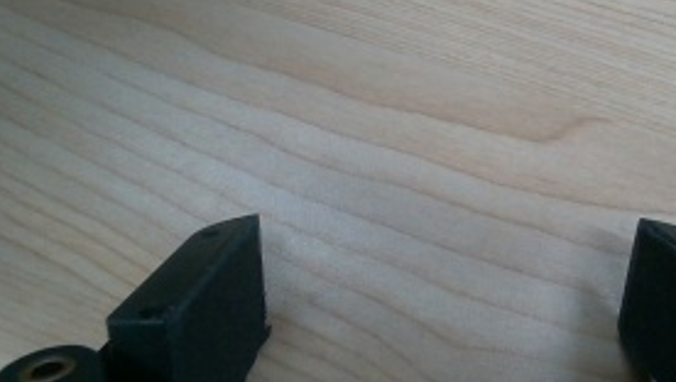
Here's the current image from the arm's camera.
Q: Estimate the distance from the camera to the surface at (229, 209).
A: 12.1 cm
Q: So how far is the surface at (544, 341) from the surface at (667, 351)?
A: 2.7 cm
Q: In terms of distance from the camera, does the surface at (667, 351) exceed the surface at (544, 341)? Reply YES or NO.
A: NO
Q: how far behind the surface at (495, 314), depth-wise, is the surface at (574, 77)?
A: 3.2 cm
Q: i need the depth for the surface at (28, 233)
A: 12.2 cm
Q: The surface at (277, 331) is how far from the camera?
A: 10.4 cm
